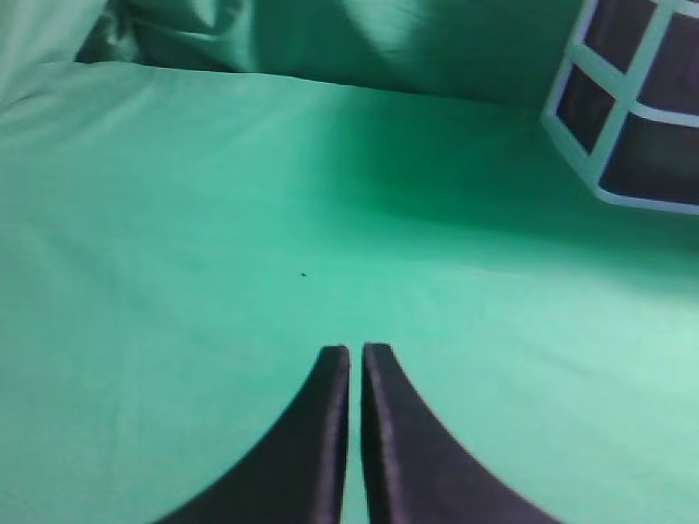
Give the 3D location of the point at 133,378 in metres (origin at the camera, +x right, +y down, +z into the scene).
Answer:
(-0.122, 0.076, 0.306)

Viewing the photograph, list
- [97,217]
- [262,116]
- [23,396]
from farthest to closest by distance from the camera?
[262,116]
[97,217]
[23,396]

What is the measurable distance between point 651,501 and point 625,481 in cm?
1.5

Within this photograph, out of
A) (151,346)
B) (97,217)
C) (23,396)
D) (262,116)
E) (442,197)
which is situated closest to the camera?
(23,396)

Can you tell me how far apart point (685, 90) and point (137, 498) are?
544mm

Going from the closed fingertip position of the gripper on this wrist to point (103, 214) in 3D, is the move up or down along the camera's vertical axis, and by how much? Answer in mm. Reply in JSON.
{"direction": "up", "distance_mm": 56}

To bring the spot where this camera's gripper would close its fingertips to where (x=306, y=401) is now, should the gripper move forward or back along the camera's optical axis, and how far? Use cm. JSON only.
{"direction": "back", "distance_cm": 2.8}

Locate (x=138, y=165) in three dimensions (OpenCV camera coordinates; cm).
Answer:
(-19.5, -7.3, 49.9)

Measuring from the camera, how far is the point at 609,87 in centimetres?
57.0

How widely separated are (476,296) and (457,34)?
1.401ft

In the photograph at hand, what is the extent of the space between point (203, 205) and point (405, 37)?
0.388 metres

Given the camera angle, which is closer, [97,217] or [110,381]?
[110,381]

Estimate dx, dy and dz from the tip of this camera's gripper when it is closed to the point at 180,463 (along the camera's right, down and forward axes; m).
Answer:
(-0.086, 0.077, 0.147)

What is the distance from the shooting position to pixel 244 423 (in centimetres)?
29.1

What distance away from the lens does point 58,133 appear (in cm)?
52.7

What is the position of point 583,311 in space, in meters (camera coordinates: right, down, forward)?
(0.175, 0.050, 0.405)

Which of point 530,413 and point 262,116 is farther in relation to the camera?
point 262,116

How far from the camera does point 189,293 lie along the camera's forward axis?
14.49 inches

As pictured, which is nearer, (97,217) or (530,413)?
(530,413)

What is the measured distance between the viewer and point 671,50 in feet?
1.598

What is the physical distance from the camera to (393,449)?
0.257 ft

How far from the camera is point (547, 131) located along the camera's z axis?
0.701m

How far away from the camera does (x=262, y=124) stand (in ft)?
1.975

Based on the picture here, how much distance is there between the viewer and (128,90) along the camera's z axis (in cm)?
63.4

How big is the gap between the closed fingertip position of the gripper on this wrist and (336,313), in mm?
249

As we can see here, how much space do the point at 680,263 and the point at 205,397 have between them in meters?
0.419

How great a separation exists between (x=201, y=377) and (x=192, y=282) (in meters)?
0.087
